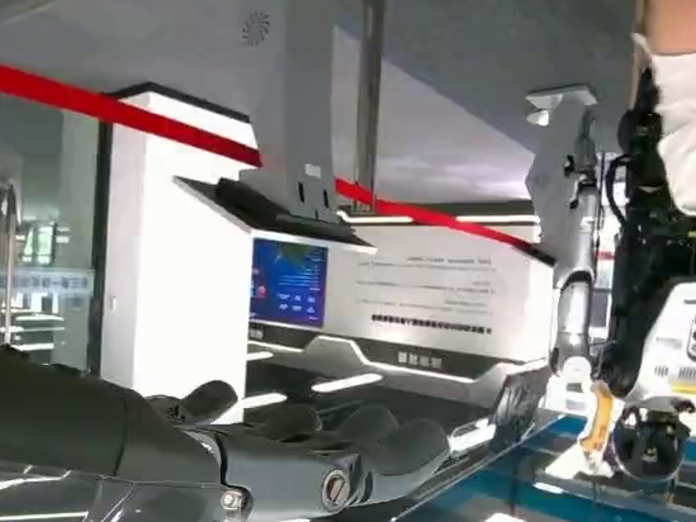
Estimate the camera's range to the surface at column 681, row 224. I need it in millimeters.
1699 millimeters

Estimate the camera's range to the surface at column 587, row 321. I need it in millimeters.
1743 millimeters

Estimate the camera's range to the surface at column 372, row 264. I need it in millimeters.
9014 millimeters

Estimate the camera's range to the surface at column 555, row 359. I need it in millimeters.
1762 millimeters

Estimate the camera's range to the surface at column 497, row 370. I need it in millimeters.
7982 millimeters

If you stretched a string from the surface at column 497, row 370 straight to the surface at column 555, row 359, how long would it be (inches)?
256.5 inches

